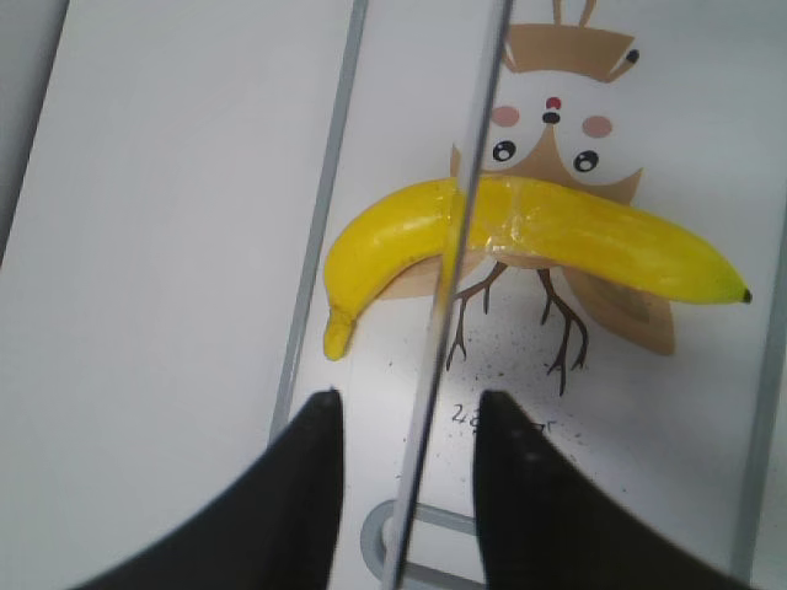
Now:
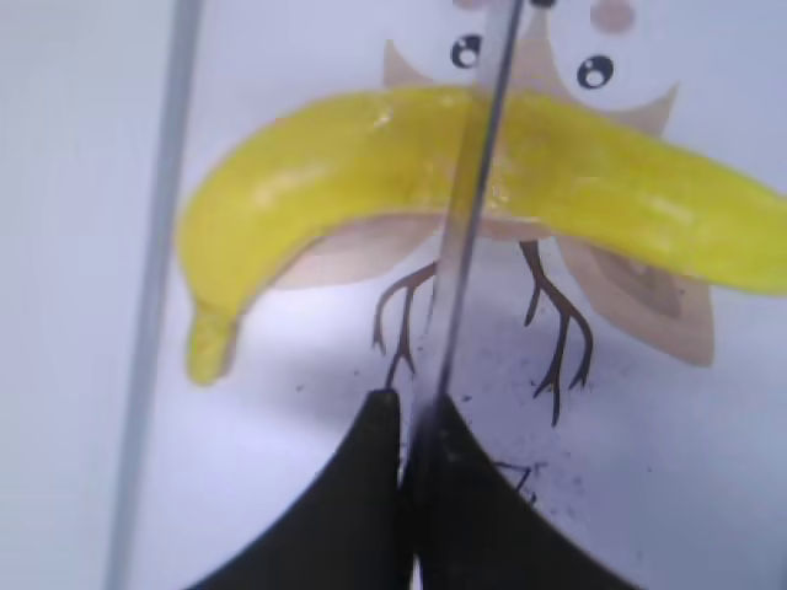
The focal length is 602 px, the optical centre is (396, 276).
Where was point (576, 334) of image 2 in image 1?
[576, 332]
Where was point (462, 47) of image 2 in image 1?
[500, 148]
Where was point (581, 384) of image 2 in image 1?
[579, 366]
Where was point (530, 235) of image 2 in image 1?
[544, 265]
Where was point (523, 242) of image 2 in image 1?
[539, 270]
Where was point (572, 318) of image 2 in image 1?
[573, 321]
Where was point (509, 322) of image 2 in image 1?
[530, 323]
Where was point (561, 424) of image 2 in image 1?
[566, 394]
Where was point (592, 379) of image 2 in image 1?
[587, 363]
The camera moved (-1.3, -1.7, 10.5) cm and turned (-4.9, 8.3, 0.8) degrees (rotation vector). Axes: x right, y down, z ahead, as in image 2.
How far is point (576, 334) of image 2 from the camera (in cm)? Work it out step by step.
Match in image 1: (576, 332)
Lens distortion: small
Without the rotation = (576, 332) rotated by (4.9, -8.3, -0.8) degrees = (484, 277)
Shift in x = 484 − 576 = -92 px
Pixels from centre = 484 − 396 = 88 px
Depth = (focal length × move right − pixels from centre × move ahead) ÷ shift = (602 × (-1.3) − 88 × 10.5) ÷ (-92) = (-782.6 − 924) ÷ (-92) = -1706.6 ÷ (-92) = 18.6 cm
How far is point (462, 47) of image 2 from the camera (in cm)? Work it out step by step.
Match in image 1: (500, 148)
Lens distortion: small
Without the rotation = (500, 148) rotated by (4.9, -8.3, -0.8) degrees = (411, 94)
Shift in x = 411 − 462 = -51 px
Pixels from centre = 411 − 396 = 15 px
Depth = (focal length × move right − pixels from centre × move ahead) ÷ shift = (602 × (-1.3) − 15 × 10.5) ÷ (-51) = (-782.6 − 157.5) ÷ (-51) = -940.1 ÷ (-51) = 18.4 cm
